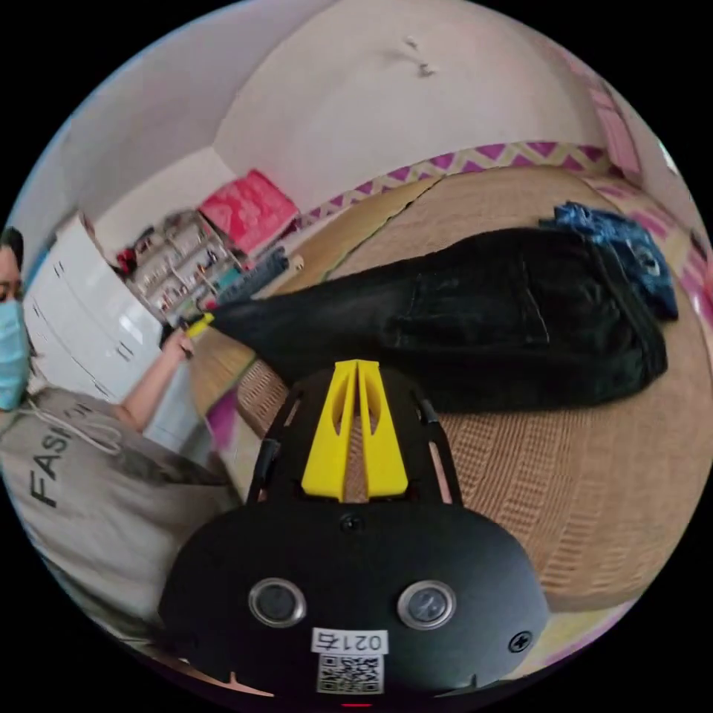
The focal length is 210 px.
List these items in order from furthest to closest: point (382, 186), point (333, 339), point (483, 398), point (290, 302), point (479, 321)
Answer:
point (382, 186) → point (290, 302) → point (333, 339) → point (479, 321) → point (483, 398)

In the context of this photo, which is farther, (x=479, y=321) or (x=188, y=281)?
(x=188, y=281)

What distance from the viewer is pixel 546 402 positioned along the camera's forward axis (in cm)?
14.4

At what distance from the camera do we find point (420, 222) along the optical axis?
2.226ft

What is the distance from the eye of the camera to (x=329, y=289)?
22.84 inches

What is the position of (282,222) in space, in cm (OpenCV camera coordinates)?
(-98.3, -178.8, 225.6)

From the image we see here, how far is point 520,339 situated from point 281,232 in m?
2.937

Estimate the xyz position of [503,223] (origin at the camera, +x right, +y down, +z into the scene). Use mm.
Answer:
(402, -388, 434)

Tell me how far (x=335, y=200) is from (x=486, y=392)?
8.613 ft

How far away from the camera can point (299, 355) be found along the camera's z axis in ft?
1.389

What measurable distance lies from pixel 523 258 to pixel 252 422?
1.923 ft

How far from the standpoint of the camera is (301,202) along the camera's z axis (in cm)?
220.2

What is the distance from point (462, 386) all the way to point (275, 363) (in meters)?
0.386

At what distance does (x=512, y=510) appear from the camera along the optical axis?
0.133 meters

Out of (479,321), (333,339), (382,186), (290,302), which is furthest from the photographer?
(382,186)

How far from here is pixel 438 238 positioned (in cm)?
52.3

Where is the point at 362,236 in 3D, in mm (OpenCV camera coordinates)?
(11, -551, 832)

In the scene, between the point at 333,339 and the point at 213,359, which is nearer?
the point at 333,339

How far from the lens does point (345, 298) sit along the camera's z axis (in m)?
0.499

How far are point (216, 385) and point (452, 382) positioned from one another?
0.638 meters

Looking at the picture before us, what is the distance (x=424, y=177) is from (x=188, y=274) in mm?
2850

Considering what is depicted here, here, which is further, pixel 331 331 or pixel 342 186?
pixel 342 186

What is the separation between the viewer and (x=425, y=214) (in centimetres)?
72.3
